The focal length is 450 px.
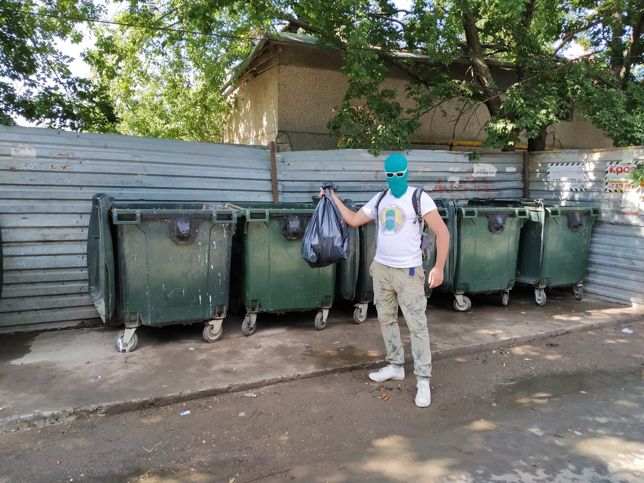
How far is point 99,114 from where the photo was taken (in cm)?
766

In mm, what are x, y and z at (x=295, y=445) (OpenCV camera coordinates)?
(-168, 1285, 2838)

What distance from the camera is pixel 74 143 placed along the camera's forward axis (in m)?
4.74

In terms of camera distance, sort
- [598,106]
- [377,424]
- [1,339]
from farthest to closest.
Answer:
1. [598,106]
2. [1,339]
3. [377,424]

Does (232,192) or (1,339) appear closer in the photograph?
(1,339)

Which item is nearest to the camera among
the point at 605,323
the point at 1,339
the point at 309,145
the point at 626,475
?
the point at 626,475

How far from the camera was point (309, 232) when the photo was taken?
155 inches

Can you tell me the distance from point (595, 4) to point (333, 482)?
9.18 m

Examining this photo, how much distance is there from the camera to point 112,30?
10.2 m

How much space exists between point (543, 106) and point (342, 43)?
3.23 meters

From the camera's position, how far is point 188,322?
14.2 feet

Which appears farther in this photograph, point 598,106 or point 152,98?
point 152,98

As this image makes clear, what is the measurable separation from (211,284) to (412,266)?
200 cm

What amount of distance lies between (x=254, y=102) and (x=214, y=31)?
2.24 metres

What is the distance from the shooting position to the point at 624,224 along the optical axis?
5.97 metres

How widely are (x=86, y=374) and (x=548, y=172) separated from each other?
6821mm

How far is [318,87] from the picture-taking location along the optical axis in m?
8.52

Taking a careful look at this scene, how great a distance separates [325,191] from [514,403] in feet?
7.42

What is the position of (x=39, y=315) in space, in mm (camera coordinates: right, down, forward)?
(-2926, 765, 4676)

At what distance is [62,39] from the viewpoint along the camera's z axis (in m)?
7.82

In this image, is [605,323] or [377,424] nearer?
[377,424]

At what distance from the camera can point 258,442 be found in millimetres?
2867

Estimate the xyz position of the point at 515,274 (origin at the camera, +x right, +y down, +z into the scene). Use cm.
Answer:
(255, 43, 593)
